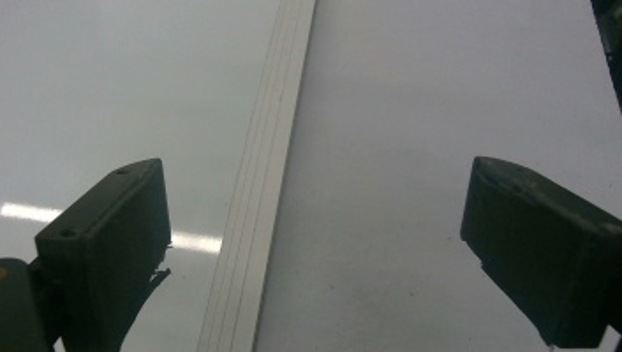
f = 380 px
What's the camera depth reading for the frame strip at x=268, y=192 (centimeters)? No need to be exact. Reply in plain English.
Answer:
Roughly 14 centimeters.
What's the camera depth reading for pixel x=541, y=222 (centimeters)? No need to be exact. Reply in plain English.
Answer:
Roughly 8 centimeters.
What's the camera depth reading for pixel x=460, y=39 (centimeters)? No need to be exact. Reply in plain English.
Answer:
Roughly 19 centimeters.
